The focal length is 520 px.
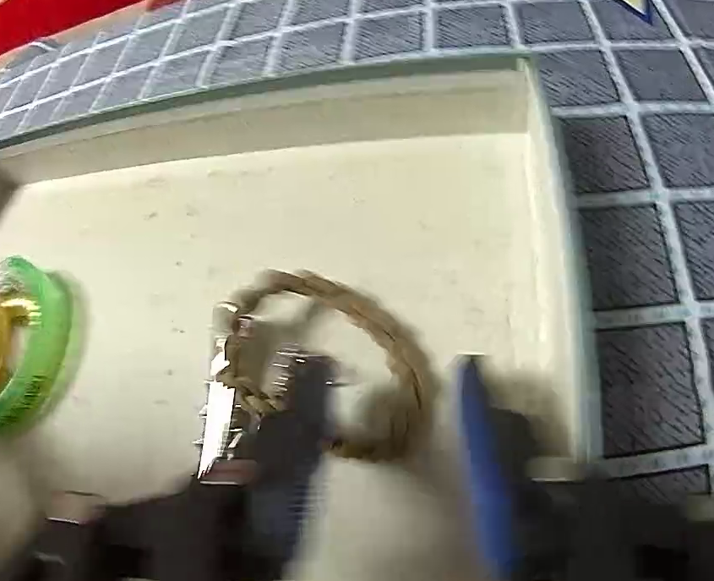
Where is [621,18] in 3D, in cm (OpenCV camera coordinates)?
(12.3, -12.5, 19.6)

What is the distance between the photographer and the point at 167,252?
187 mm

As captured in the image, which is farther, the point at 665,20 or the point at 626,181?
the point at 665,20

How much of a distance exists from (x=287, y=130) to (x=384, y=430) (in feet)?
0.38

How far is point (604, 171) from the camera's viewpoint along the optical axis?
0.522 ft

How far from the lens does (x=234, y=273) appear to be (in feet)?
0.57

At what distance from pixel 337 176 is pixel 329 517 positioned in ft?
0.38

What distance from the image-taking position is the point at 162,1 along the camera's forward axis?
2.333ft

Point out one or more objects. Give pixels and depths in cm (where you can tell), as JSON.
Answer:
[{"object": "rope bracelet", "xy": [395, 334]}, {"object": "silver hair clip", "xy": [222, 410], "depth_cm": 14.6}, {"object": "tray", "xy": [235, 207], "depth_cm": 18.9}]

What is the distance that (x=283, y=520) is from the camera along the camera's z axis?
0.231 ft

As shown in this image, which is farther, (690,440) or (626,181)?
(626,181)

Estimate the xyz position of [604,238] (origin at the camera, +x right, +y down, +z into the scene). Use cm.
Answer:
(7.7, -1.5, 14.8)

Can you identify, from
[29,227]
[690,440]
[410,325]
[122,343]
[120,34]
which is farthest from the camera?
[120,34]

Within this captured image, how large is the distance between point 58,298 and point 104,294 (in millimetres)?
20

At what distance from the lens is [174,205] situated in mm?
198

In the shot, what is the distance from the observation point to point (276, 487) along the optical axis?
0.08m

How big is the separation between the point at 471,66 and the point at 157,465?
16.1cm

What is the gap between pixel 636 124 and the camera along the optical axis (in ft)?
0.54
